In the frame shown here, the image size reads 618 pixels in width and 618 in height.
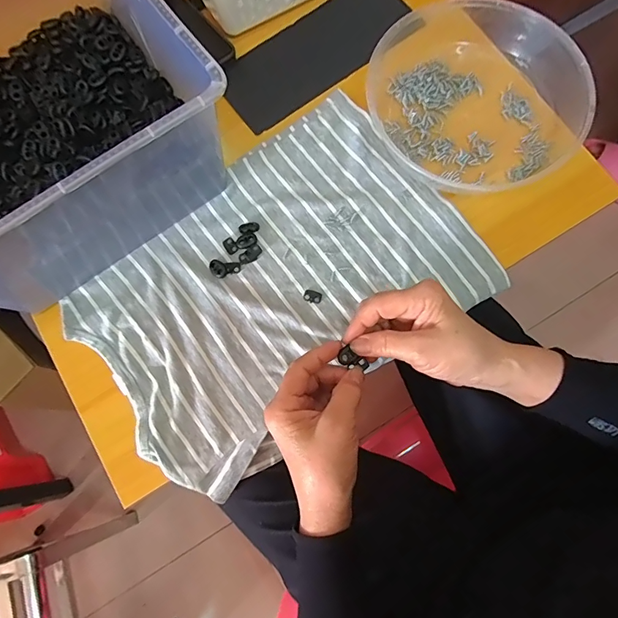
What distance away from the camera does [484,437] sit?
0.462 m

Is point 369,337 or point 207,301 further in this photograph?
point 207,301

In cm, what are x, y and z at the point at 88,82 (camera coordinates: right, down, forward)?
(-23.8, -24.2, 48.5)

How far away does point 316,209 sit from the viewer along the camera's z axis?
0.468m

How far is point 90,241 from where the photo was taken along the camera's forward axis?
463mm

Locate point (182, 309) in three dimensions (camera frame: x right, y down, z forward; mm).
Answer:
(-130, 1, 444)

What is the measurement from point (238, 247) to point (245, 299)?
0.058 meters

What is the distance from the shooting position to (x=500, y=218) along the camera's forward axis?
1.520ft

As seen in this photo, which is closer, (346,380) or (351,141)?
(346,380)

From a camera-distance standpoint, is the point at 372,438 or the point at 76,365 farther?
the point at 372,438

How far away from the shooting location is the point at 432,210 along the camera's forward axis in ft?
1.508

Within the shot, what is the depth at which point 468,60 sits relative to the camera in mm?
504

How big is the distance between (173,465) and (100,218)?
26.9cm

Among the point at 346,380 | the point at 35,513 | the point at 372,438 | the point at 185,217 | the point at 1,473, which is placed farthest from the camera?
the point at 35,513

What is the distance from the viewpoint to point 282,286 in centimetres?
44.6

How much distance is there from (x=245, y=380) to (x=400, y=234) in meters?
0.219

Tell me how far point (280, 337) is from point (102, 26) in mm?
383

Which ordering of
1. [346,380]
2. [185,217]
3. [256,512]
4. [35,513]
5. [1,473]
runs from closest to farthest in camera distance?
1. [346,380]
2. [256,512]
3. [185,217]
4. [1,473]
5. [35,513]

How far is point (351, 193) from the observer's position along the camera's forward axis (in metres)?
0.470

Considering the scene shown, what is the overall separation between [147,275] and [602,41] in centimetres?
100.8

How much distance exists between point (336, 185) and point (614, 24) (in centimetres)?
78.7

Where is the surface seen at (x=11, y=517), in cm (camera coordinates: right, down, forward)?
(-58.9, 41.5, 83.9)

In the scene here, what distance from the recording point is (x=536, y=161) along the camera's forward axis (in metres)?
0.469
